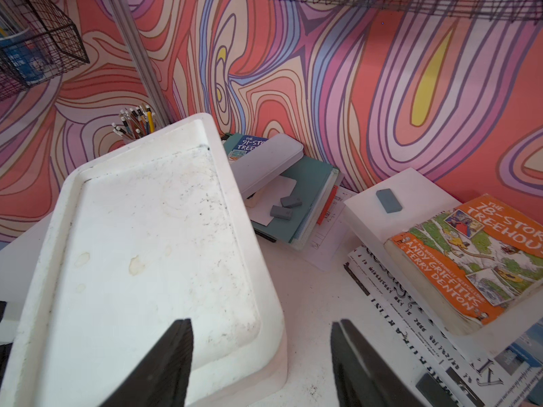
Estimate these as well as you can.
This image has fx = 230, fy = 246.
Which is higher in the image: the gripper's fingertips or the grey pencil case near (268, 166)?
the grey pencil case near (268, 166)

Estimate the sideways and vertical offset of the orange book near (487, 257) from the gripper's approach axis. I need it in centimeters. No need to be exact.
right 29, then down 11

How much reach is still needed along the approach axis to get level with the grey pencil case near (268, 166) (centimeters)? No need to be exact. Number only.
43

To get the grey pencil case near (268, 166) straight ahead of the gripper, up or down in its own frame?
down

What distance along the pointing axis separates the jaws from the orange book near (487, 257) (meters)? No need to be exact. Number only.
0.18

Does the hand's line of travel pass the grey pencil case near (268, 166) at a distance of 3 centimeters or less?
no

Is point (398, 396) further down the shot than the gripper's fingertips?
yes

